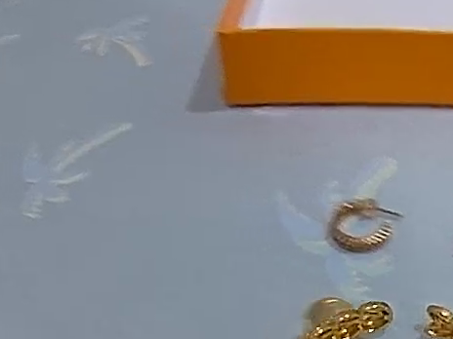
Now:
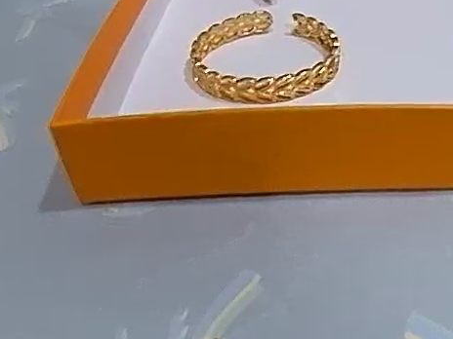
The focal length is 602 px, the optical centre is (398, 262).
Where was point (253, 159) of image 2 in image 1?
[387, 72]
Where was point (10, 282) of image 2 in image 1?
[167, 161]
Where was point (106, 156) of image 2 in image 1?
[262, 61]
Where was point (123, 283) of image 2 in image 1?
[276, 162]
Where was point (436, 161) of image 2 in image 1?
out of view
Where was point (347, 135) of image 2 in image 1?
out of view
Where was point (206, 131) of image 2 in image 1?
[353, 45]
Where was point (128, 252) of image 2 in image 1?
[277, 141]
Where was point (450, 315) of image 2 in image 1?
out of view
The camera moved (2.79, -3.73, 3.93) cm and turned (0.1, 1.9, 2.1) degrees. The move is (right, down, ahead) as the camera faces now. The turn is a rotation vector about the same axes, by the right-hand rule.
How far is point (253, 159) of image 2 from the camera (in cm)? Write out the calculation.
Match in image 1: (387, 72)
Lens distortion: too large to triangulate
Estimated depth ≈ 16.5 cm
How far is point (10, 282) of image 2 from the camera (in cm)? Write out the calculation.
Match in image 1: (167, 161)
Lens distortion: too large to triangulate
Estimated depth ≈ 15.0 cm
